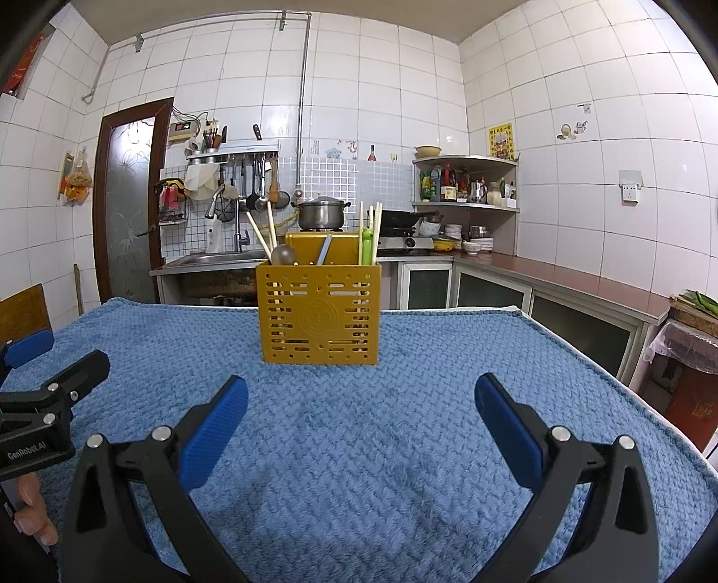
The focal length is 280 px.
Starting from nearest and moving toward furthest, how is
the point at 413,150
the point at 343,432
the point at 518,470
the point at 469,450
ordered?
the point at 518,470 → the point at 469,450 → the point at 343,432 → the point at 413,150

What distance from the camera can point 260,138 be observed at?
1.474m

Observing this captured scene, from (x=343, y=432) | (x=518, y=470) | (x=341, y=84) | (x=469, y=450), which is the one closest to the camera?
(x=518, y=470)

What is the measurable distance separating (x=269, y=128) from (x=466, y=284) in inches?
59.87

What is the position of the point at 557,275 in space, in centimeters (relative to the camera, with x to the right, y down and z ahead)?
(85.2, -8.2, 97.3)

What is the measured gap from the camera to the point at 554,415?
226mm

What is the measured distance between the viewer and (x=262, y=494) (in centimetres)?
15.4

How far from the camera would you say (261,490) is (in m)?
0.157

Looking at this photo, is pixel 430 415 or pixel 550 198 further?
pixel 550 198

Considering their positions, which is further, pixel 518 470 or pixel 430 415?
pixel 430 415

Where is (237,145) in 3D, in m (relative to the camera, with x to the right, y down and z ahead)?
(-0.761, -0.929, 1.424)

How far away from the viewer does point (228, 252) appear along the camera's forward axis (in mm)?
1541

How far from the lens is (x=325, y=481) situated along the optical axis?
17.3 centimetres

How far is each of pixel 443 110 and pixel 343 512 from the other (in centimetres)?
238.6

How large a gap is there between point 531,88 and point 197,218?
234.0cm

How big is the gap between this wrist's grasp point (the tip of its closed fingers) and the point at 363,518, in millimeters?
116

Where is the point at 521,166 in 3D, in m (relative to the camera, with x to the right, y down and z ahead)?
(1.062, -0.842, 1.452)

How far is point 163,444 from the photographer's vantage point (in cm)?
5.4

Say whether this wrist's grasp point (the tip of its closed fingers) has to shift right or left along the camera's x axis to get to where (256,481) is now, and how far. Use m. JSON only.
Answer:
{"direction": "left", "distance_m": 0.080}

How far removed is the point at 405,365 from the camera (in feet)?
1.162

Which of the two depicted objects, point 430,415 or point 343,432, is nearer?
point 343,432

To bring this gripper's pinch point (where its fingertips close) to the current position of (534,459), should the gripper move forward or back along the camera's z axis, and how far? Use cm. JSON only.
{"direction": "back", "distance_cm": 7.5}

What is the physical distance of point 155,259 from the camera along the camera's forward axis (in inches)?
57.77

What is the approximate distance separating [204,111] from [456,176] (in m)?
1.787

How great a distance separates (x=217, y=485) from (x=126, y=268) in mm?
2023

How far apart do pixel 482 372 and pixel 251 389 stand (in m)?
0.287

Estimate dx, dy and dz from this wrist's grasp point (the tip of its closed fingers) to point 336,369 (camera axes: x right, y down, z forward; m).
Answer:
(-0.030, 0.058, 0.211)
